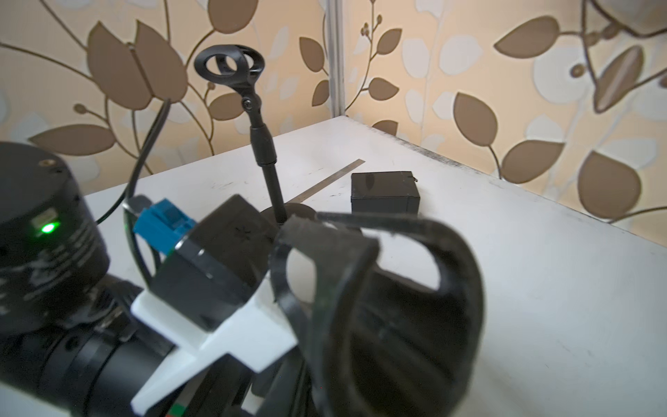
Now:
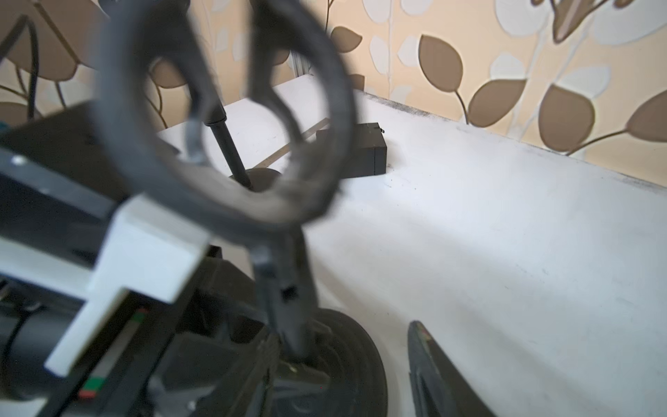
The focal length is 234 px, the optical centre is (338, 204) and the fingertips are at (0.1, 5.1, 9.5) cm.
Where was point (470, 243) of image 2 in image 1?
[504, 308]
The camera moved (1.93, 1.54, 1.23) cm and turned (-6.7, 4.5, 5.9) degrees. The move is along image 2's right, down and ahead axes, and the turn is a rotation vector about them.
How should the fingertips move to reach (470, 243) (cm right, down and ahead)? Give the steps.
In image 1: (504, 308)
Lens distortion: small, but non-square pixels can throw off triangulation
Depth by eye ≈ 26.5 cm
Right of the camera ≈ 14.9 cm
Down from the camera ≈ 4.2 cm
From the fingertips = (right, down, depth) − fingertips = (14.9, 4.2, 26.5) − (0.1, 5.1, 9.5) = (14.8, -0.9, 17.0) cm
Between the fingers? no
